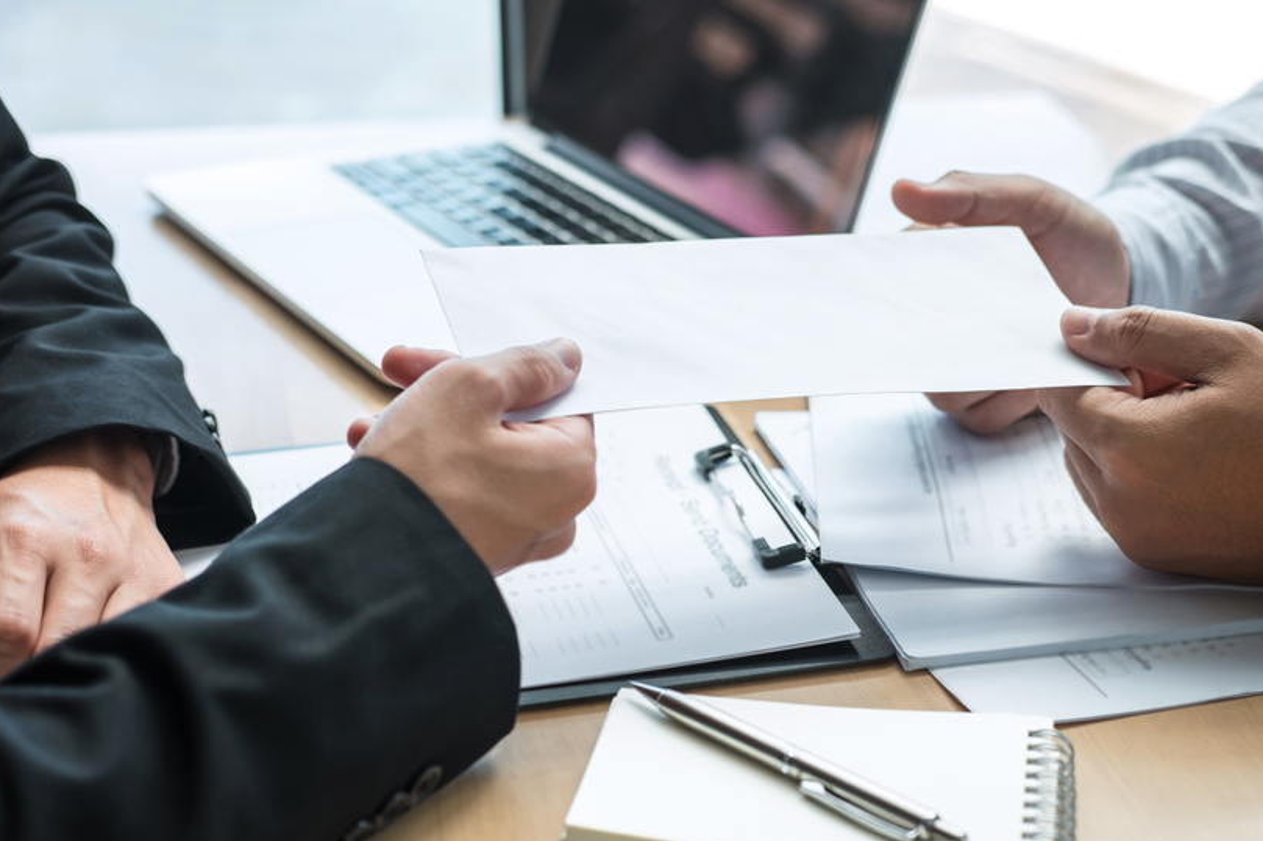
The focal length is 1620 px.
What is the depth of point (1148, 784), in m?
0.51
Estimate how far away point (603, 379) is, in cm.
52.8
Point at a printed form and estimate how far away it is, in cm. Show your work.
Location: (631, 560)
Edge pixels: (242, 481), (846, 612)
Span in pixels = √((846 - 242)² + (612 - 481)²) = 618 px
Actual span ≈ 22.1 cm
Distance = focal length · actual span / span in pixels = 1620 · 22.1 / 618 = 57.9 cm
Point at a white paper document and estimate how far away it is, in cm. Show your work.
Location: (772, 317)
Edge pixels: (444, 308), (1118, 373)
Span in pixels = √((1118 - 444)² + (373 - 308)²) = 677 px
Actual span ≈ 23.7 cm
Distance = focal length · actual span / span in pixels = 1620 · 23.7 / 677 = 56.7 cm
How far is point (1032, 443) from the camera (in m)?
0.68
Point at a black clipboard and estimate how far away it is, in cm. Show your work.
Location: (753, 662)
Edge pixels: (519, 702), (871, 615)
Span in pixels = √((871 - 519)² + (702 - 615)²) = 363 px
Actual span ≈ 12.3 cm
Distance = focal length · actual span / span in pixels = 1620 · 12.3 / 363 = 54.9 cm
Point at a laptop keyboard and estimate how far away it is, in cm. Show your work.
Location: (494, 198)
Edge pixels: (334, 167), (668, 236)
Span in pixels = √((668 - 334)² + (236 - 167)²) = 341 px
Actual span ≈ 18.2 cm
Distance = focal length · actual span / span in pixels = 1620 · 18.2 / 341 = 86.5 cm
